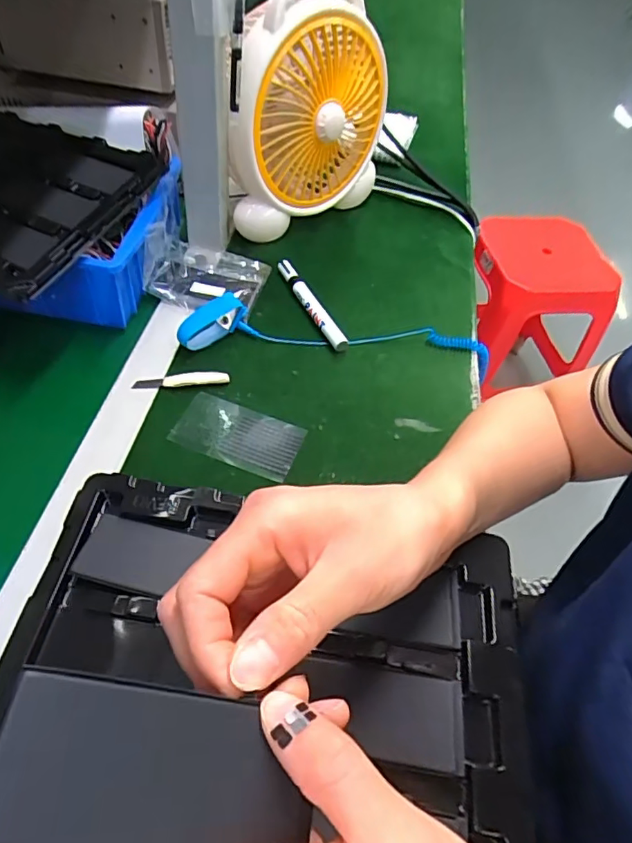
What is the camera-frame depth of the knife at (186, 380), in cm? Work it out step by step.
Edges: (132, 384), (230, 377)
Actual span across the line of sight ≈ 9.1 cm
Apparent span = sqrt((230 - 132)^2 + (384 - 377)^2) = 98 px
Focal length ≈ 520 px
Depth = focal length * actual span / apparent span = 520 * 9.1 / 98 = 48.3 cm
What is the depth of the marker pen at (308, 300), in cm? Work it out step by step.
Edges: (278, 261), (344, 350)
Actual span across the line of sight ≈ 11.9 cm
Apparent span = sqrt((344 - 278)^2 + (350 - 261)^2) = 111 px
Depth = focal length * actual span / apparent span = 520 * 11.9 / 111 = 55.7 cm
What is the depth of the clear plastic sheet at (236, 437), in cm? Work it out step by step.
Edges: (182, 415), (295, 458)
Actual span across the line of sight ≈ 10.7 cm
Apparent span = sqrt((295 - 182)^2 + (458 - 415)^2) = 121 px
Depth = focal length * actual span / apparent span = 520 * 10.7 / 121 = 46.0 cm
